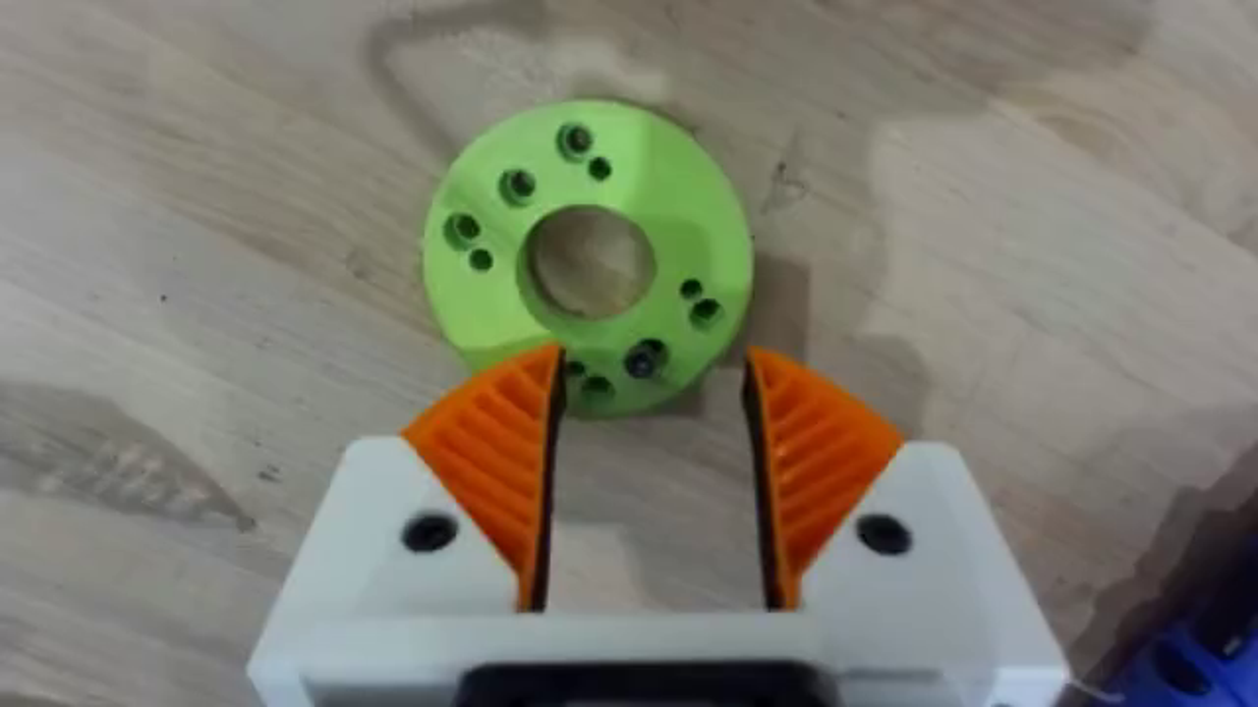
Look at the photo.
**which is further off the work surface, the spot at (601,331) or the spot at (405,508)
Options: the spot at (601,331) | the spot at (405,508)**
the spot at (405,508)

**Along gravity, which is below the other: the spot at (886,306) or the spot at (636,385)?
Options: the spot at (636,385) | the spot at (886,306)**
the spot at (886,306)

